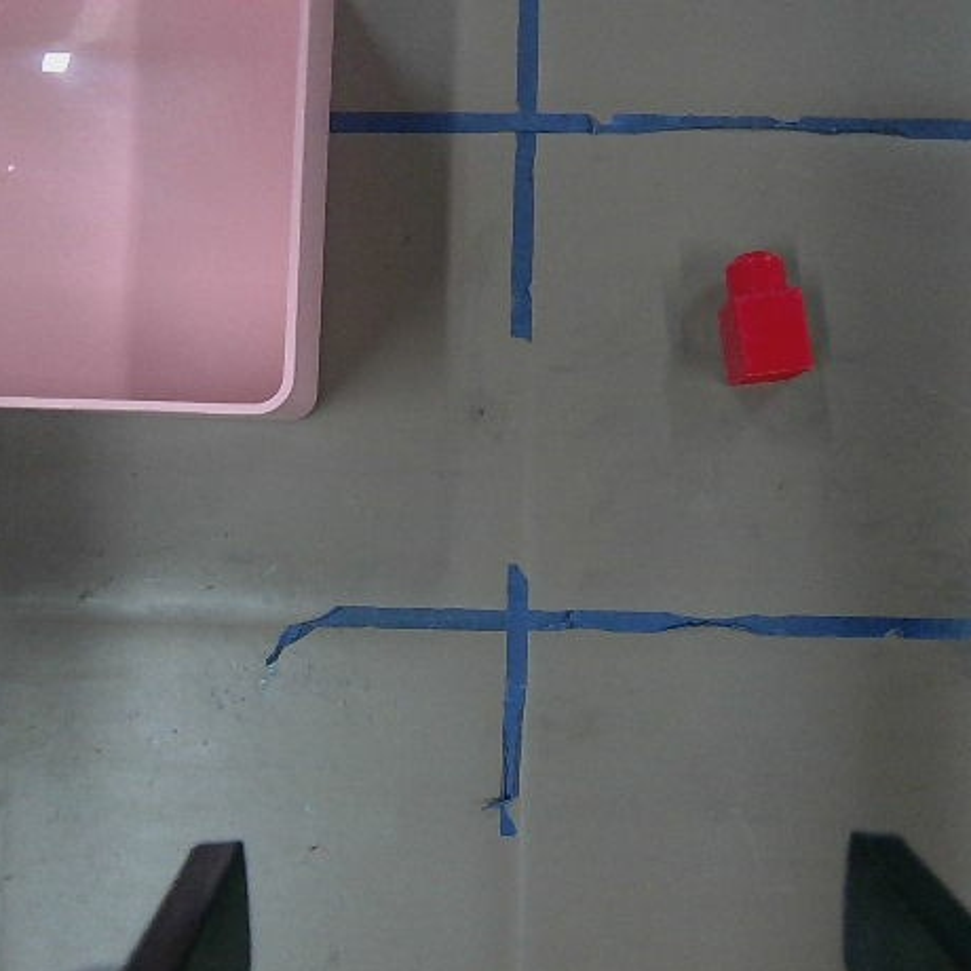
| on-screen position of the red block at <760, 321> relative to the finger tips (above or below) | above |
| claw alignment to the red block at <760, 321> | 117 mm to the right, 108 mm up |
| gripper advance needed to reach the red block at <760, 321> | 290 mm |
